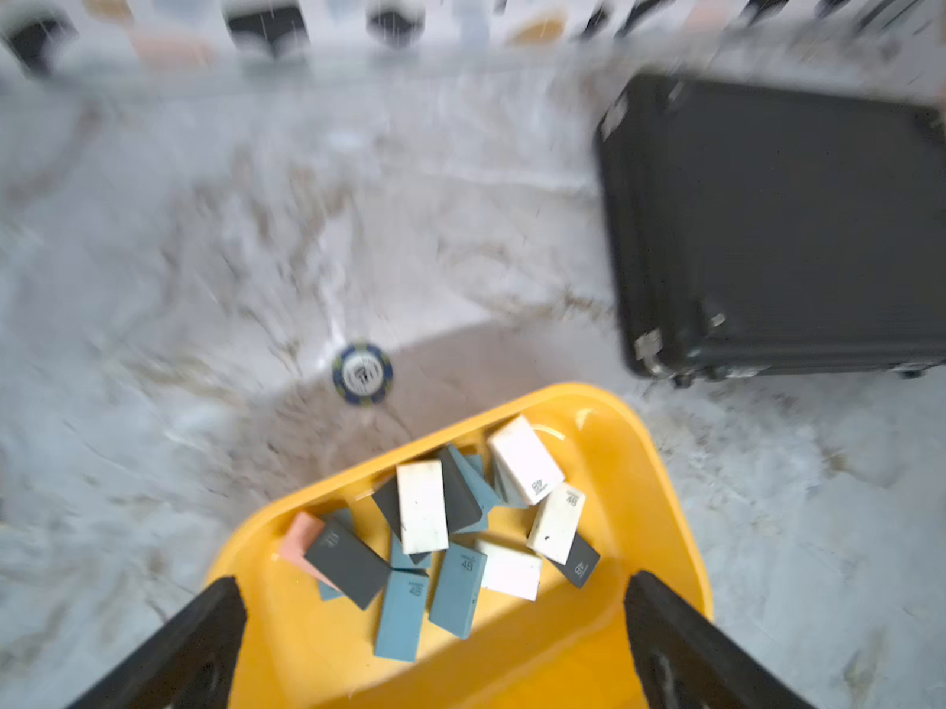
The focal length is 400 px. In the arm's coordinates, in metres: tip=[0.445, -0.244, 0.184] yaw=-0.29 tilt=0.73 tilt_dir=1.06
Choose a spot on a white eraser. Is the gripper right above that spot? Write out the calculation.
White eraser: pixel (419, 476)
Spot straight below the gripper: (389, 523)
Gap right in the picture ≈ 0.015 m
Gap up in the picture ≈ 0.024 m
Picture right, in the arm's axes = (cos(yaw), sin(yaw)) = (cos(-0.29), sin(-0.29)) = (0.958, -0.286)
Picture up, in the arm's axes = (-sin(yaw), cos(yaw)) = (0.286, 0.958)
Move = gap right × picture right + gap up × picture up = 0.015 × (0.958, -0.286) + 0.024 × (0.286, 0.958) = (0.021, 0.019) m
Target = tip + move = (0.445, -0.244) + (0.021, 0.019) = (0.466, -0.225) m
Length of the move = √(0.021² + 0.019²) = 0.028 m
Lined up (within 0.02 m)? 0.028 ≥ 0.02, so no
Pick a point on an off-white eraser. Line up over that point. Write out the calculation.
Off-white eraser: pixel (530, 464)
Spot straight below the gripper: (389, 523)
Gap right in the picture ≈ 0.080 m
Gap up in the picture ≈ 0.030 m
Picture right, in the arm's axes = (cos(yaw), sin(yaw)) = (cos(-0.29), sin(-0.29)) = (0.958, -0.286)
Picture up, in the arm's axes = (-sin(yaw), cos(yaw)) = (0.286, 0.958)
Move = gap right × picture right + gap up × picture up = 0.080 × (0.958, -0.286) + 0.030 × (0.286, 0.958) = (0.085, 0.006) m
Target = tip + move = (0.445, -0.244) + (0.085, 0.006) = (0.530, -0.238) m
Length of the move = √(0.085² + 0.006²) = 0.085 m
Lined up before the move (within 0.02 m)? 0.085 ≥ 0.02, so no
